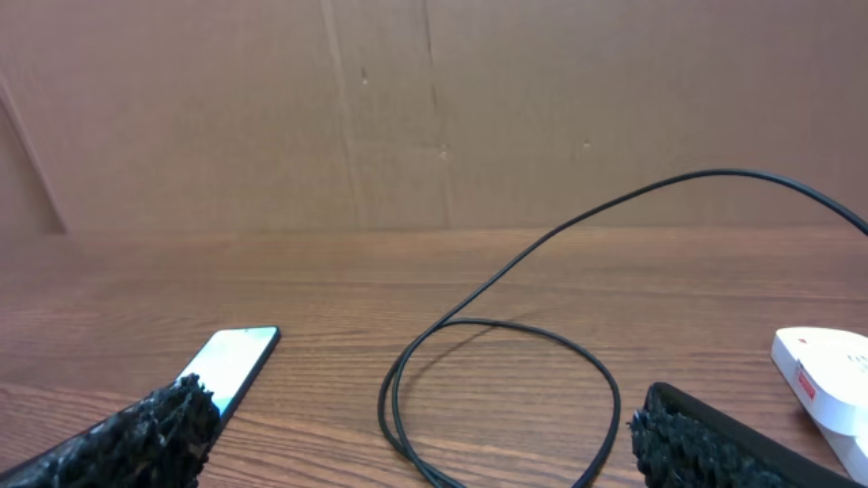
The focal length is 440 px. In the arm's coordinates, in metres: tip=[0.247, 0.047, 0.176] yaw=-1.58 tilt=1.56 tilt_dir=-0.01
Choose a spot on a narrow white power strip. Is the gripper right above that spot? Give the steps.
Narrow white power strip: pixel (833, 346)
Spot straight below the gripper: below the image
Gap right in the image ~ 0.271 m
Gap up in the image ~ 0.183 m
Image right, in the arm's axes = (cos(yaw), sin(yaw)) = (cos(-1.58), sin(-1.58)) = (-0.009, -1.000)
Image up, in the arm's axes = (-sin(yaw), cos(yaw)) = (1.000, -0.009)
Move = gap right * image right + gap up * image up = 0.271 * (-0.009, -1.000) + 0.183 * (1.000, -0.009) = (0.181, -0.273) m
New position = tip + move = (0.247, 0.047) + (0.181, -0.273) = (0.428, -0.226) m
Distance to move = sqrt(0.181**2 + (-0.273)**2) = 0.328 m
Lined up (within 0.02 m)? 0.328 >= 0.02, so no
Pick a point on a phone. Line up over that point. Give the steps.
Phone: pixel (227, 363)
Spot straight below the gripper: below the image
Gap right in the image ~ -0.220 m
Gap up in the image ~ 0.257 m
Image right, in the arm's axes = (cos(yaw), sin(yaw)) = (cos(-1.58), sin(-1.58)) = (-0.009, -1.000)
Image up, in the arm's axes = (-sin(yaw), cos(yaw)) = (1.000, -0.009)
Move = gap right * image right + gap up * image up = -0.220 * (-0.009, -1.000) + 0.257 * (1.000, -0.009) = (0.259, 0.218) m
New position = tip + move = (0.247, 0.047) + (0.259, 0.218) = (0.506, 0.265) m
Distance to move = sqrt(0.259**2 + 0.218**2) = 0.339 m
Lined up before the move (within 0.02 m)? 0.339 >= 0.02, so no
